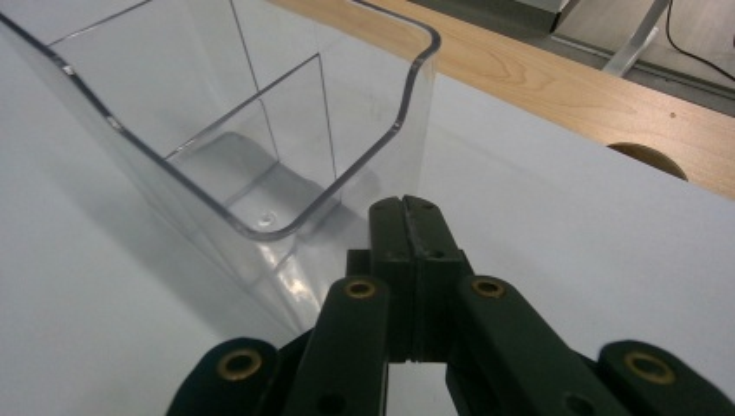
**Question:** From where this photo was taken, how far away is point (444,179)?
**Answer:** The depth is 19.0 cm.

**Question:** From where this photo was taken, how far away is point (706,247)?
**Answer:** The depth is 16.6 cm.

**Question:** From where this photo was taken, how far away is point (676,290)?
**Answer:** The depth is 15.5 cm.

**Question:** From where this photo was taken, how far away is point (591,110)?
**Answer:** The depth is 24.8 cm.

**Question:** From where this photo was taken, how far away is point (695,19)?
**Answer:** The depth is 137.1 cm.

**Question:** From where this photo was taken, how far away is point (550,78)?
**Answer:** The depth is 26.7 cm.

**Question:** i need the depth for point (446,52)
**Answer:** Point (446,52) sits about 28.8 cm away.

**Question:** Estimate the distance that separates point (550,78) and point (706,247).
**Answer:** 15.0 cm or so.

